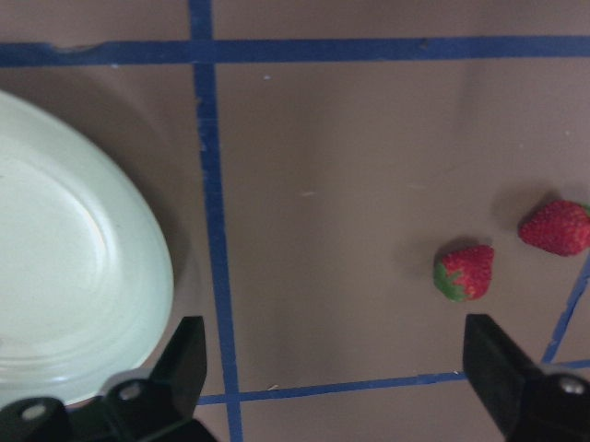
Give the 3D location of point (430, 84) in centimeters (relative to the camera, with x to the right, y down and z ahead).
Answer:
(6.2, -6.6, 21.0)

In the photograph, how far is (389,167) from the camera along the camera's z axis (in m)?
0.230

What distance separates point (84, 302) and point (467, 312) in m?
0.243

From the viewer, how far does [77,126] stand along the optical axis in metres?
0.200

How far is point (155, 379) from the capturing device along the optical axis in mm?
108

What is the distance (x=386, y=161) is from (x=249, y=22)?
9.6 cm

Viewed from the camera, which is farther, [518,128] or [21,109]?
[518,128]

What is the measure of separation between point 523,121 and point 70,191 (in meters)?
0.232

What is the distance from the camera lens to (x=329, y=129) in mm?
216

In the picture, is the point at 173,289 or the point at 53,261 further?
the point at 173,289

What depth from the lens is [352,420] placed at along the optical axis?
0.339 metres

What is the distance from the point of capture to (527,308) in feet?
0.976

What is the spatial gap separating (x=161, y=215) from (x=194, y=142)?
45mm

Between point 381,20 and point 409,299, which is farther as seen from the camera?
point 409,299

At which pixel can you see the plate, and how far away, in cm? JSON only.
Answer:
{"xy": [74, 294], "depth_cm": 24.0}

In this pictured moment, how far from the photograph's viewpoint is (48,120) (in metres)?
0.180

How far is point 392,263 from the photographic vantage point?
0.264 m

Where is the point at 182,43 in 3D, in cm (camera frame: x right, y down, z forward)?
(-5.2, -7.7, 18.9)
